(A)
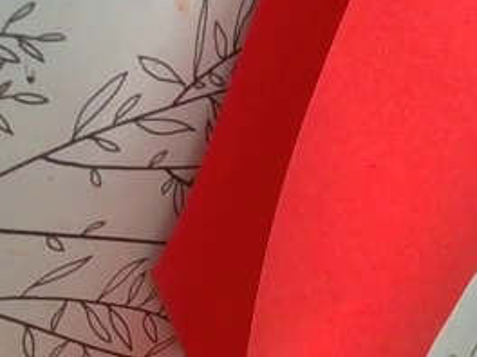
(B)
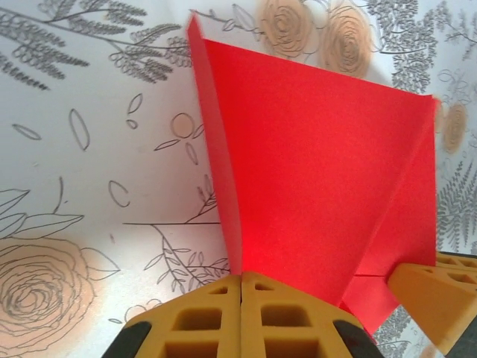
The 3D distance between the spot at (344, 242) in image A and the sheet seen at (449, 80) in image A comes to 31 mm.
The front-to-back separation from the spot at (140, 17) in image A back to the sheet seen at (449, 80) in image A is 36 mm.
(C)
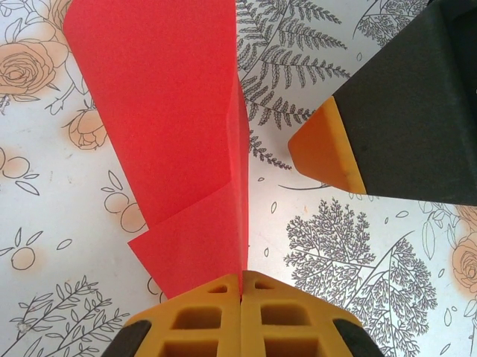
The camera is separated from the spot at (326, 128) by 103 mm.
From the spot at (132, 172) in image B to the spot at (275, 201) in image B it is 57 mm.
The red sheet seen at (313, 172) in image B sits 123 mm from the camera.
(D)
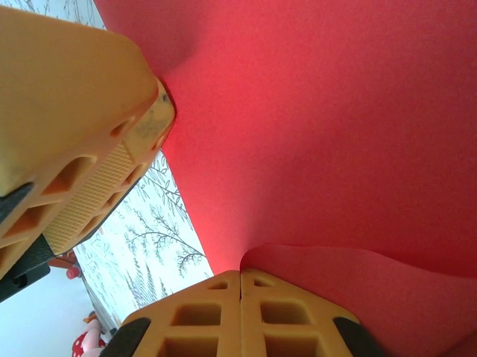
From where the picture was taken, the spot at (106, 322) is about 538 mm away.
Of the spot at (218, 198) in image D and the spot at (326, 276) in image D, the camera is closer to the spot at (326, 276) in image D.
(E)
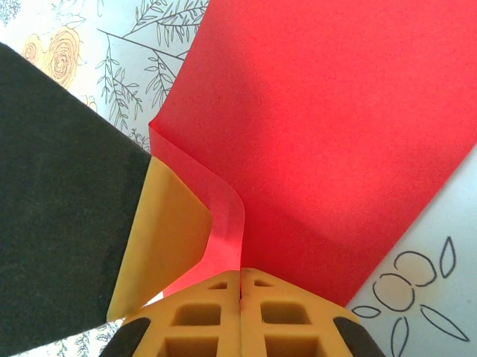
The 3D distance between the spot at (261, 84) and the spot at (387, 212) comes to 55 mm.
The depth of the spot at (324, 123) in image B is 120 mm.
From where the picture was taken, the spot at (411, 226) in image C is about 159 mm away.
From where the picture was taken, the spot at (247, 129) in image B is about 114 mm away.
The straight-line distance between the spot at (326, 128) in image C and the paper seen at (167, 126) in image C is 60 mm.
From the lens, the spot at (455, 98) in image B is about 225 mm away.
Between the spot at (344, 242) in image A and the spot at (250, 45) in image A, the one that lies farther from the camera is the spot at (344, 242) in image A.
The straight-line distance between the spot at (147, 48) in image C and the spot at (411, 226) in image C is 158 mm.
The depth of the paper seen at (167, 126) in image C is 115 mm.
